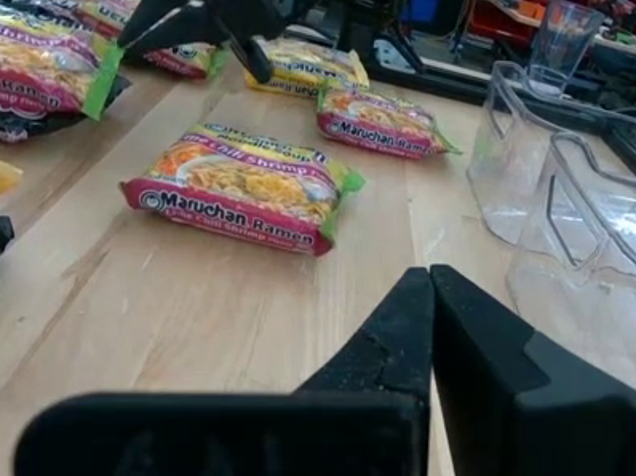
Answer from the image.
- Relative to my fingertips, how far to the side is the packet located at x=253, y=187?
- left: 87 millimeters
- How far is it, along the gripper's heading, from the fingertips to the packet located at x=253, y=187?
- around 211 millimeters
